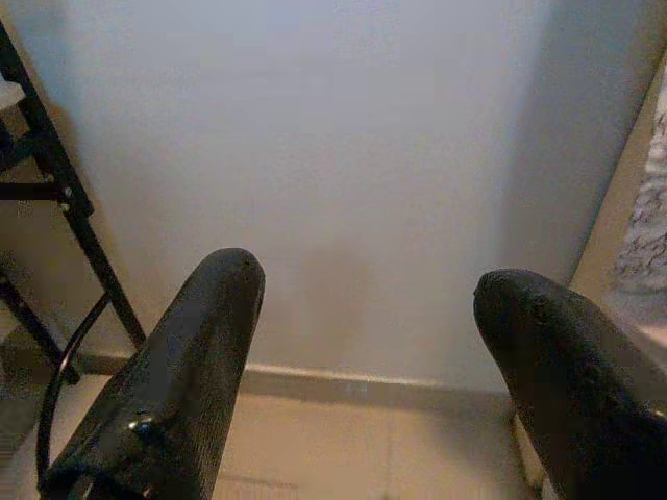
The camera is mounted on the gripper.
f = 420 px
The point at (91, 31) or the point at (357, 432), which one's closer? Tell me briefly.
The point at (91, 31) is the nearer one.
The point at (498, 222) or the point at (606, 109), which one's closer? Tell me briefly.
The point at (606, 109) is the nearer one.
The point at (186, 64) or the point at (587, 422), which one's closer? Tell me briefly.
The point at (587, 422) is the nearer one.
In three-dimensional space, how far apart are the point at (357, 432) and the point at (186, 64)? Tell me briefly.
About 28.6 inches.
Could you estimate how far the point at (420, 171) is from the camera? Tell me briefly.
The camera is 21.5 inches from the point at (420, 171).
